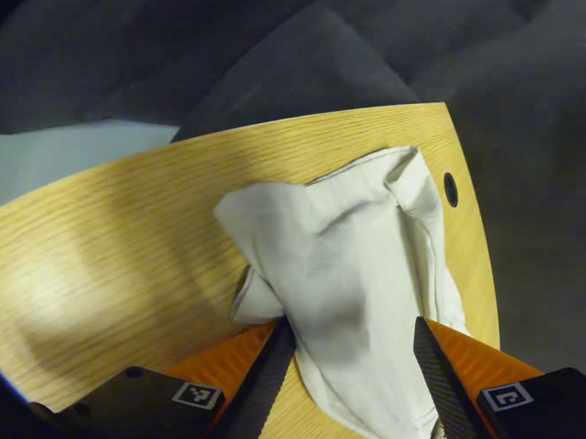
<question>Please tell me the depth of the surface at (462,346) as seen from the camera.</question>
<answer>97 mm</answer>
<question>So is the surface at (574,159) further from the camera than 200 mm, would you say? True or false?</question>
<answer>True</answer>
<question>Is the surface at (282,64) out past 200 mm from the camera? True or false?</question>
<answer>True</answer>
<question>Looking at this photo, what's the depth of the surface at (277,123)?</question>
<answer>201 mm</answer>
<question>Which of the surface at (492,165) or the surface at (577,98) is the shorter distance from the camera?</question>
<answer>The surface at (577,98)</answer>
<question>In this picture, how far from the camera is the surface at (571,268)?</question>
<answer>329 mm</answer>
